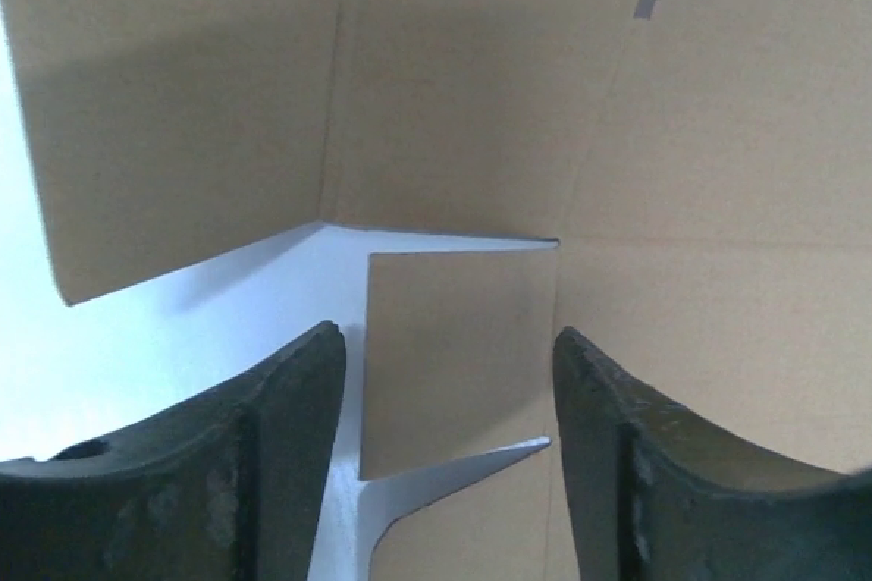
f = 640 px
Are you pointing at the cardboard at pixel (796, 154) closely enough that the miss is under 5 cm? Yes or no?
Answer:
no
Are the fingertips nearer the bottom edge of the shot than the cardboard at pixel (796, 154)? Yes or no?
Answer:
yes
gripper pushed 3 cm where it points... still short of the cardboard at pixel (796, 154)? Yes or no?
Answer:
yes
